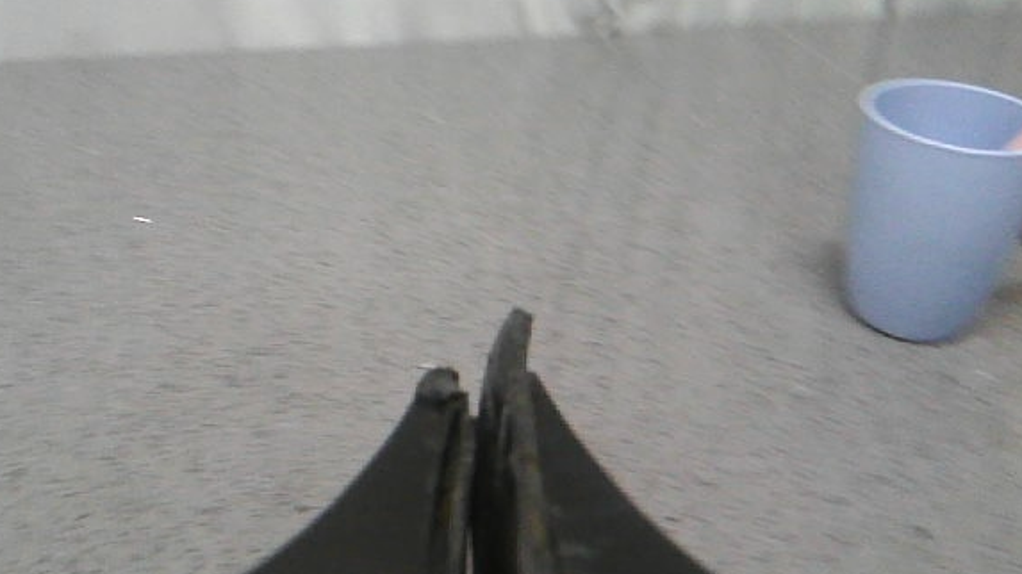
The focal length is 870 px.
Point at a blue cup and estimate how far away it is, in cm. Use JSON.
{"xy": [946, 200], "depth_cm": 36.4}
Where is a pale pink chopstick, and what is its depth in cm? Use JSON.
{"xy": [1021, 139], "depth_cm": 38.1}
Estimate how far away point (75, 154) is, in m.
0.574
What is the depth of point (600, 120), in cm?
63.3
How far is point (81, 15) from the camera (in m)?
0.699
